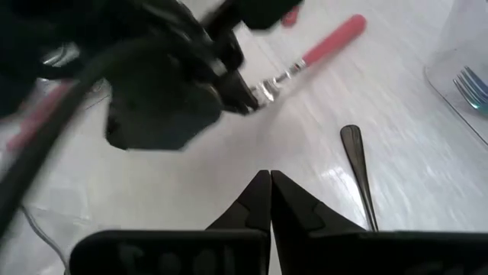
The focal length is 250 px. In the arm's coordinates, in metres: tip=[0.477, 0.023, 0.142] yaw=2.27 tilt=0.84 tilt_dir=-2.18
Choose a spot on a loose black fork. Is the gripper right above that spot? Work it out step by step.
Loose black fork: at (358, 172)
Where the gripper would land: (299, 221)
Offset right in the image ~ 0.059 m
Offset up in the image ~ 0.042 m
Image right, in the arm's axes = (cos(yaw), sin(yaw)) = (cos(2.27), sin(2.27)) = (-0.644, 0.765)
Image up, in the arm's axes = (-sin(yaw), cos(yaw)) = (-0.765, -0.644)
Move = offset right * image right + offset up * image up = 0.059 * (-0.644, 0.765) + 0.042 * (-0.765, -0.644) = (-0.070, 0.018) m
New position = tip + move = (0.477, 0.023) + (-0.070, 0.018) = (0.407, 0.041) m
Length of the move = sqrt((-0.070)**2 + 0.018**2) = 0.072 m
Lined up (within 0.02 m)? 0.072 >= 0.02, so no
